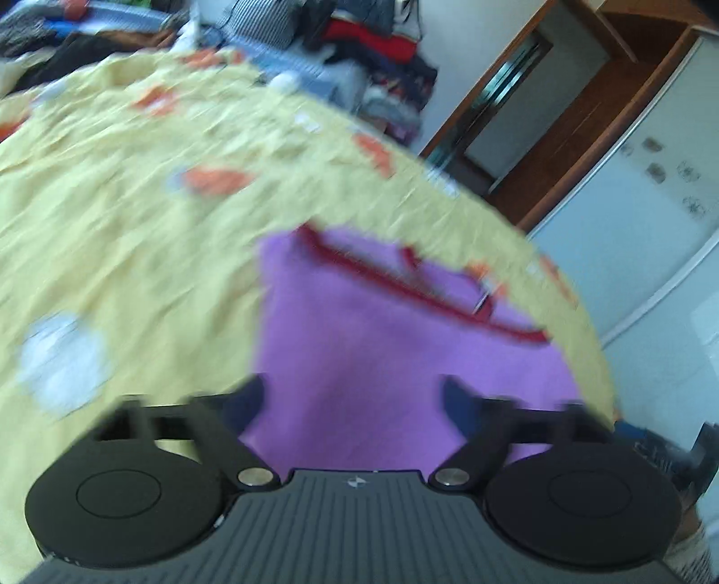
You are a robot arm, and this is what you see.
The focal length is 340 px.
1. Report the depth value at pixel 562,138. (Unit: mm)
2011 millimeters
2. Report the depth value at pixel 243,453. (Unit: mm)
68 millimeters
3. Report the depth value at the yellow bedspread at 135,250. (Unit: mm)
223 millimeters
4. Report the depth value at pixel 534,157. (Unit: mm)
2266 millimeters
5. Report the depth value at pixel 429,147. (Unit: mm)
2343 millimeters
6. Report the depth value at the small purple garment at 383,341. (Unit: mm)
296 millimeters
